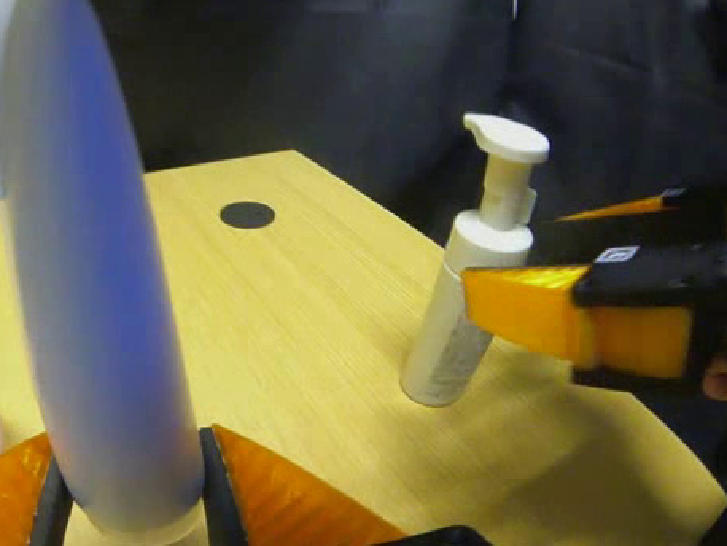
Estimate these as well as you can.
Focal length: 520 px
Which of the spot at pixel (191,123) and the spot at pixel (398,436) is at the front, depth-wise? the spot at pixel (398,436)
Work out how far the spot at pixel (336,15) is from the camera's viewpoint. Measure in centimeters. 53.7 centimetres
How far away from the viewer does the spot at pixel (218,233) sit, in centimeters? 43.1 centimetres
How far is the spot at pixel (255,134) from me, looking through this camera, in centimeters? 56.9 centimetres
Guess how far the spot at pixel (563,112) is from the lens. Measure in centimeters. 69.4 centimetres
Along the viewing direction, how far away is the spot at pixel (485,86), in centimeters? 66.5 centimetres
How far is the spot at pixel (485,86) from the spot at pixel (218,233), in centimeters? 46.5 centimetres
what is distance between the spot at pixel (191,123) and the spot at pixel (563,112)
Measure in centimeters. 54.7 centimetres
